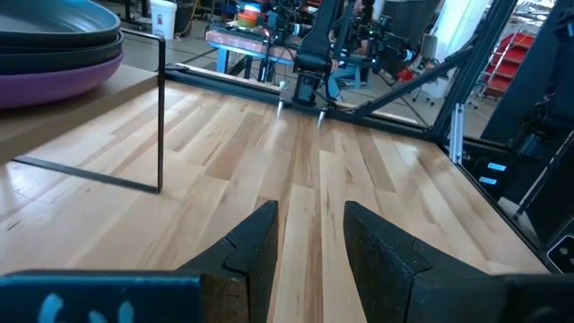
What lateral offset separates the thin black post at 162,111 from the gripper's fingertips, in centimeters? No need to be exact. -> The off-center distance of the thin black post at 162,111 from the gripper centerline is 14 cm to the left.
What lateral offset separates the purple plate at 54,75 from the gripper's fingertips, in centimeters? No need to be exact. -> The off-center distance of the purple plate at 54,75 from the gripper centerline is 14 cm to the left.
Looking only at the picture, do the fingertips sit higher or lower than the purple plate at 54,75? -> In the picture, the fingertips appear lower than the purple plate at 54,75.
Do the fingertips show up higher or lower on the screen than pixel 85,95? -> The fingertips are lower in the picture.
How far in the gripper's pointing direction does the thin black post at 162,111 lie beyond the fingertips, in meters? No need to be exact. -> The along-axis distance from the fingertips to the thin black post at 162,111 works out to 0.21 m.
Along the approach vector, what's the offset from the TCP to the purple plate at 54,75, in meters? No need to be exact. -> For the fingertips to be even with the purple plate at 54,75, the arm must advance 0.06 m.
